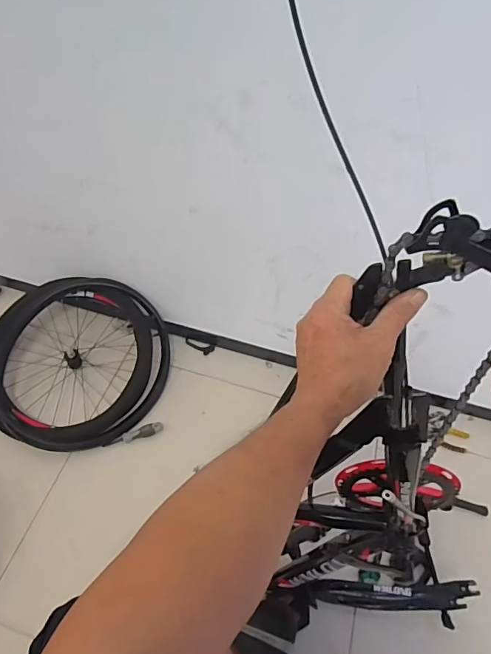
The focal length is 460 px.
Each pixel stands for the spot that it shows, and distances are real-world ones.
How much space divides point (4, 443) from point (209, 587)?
1106 millimetres

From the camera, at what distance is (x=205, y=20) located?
865mm

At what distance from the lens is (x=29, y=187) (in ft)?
4.28

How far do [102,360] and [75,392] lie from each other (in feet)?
0.44

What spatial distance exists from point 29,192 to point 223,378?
798 mm

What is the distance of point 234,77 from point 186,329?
2.467 ft

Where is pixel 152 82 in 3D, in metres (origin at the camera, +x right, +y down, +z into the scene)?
(-0.200, -0.502, 0.991)

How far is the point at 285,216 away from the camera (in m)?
1.11

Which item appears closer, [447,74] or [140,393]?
[447,74]

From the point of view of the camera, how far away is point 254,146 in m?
1.01

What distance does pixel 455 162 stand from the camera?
995 mm

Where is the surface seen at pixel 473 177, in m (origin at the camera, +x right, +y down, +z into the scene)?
(0.453, -0.294, 1.019)

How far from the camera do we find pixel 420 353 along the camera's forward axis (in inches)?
52.50

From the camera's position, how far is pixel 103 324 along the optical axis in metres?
1.43

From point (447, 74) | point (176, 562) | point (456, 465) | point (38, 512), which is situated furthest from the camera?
point (456, 465)

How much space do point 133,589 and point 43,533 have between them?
103.8 cm

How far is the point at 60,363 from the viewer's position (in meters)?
1.31

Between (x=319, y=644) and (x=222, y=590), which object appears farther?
(x=319, y=644)

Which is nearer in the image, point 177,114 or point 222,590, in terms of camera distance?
point 222,590

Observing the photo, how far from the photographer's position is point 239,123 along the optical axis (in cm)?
97.9

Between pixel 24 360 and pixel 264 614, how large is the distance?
1.01 meters

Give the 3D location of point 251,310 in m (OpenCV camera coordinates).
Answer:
(0.010, -0.043, 1.357)

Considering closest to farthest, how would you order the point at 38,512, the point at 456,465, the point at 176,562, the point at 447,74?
the point at 176,562 < the point at 447,74 < the point at 38,512 < the point at 456,465
